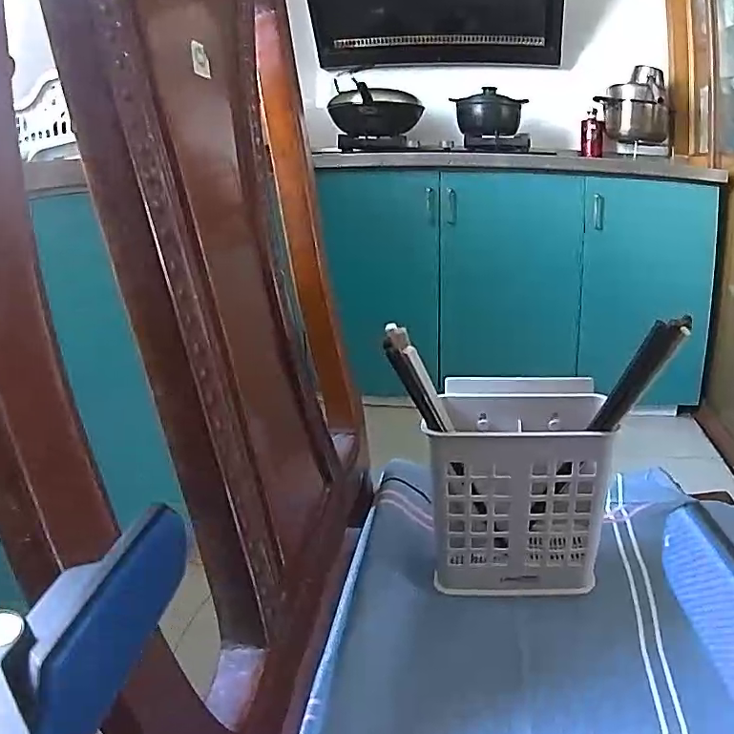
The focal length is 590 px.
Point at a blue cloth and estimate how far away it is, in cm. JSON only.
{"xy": [525, 723], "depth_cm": 31.5}
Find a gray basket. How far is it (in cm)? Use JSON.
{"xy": [522, 508], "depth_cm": 41.8}
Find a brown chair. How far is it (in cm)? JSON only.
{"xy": [143, 264], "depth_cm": 23.9}
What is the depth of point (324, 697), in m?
0.33
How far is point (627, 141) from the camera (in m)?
1.90
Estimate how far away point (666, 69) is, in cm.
191.8
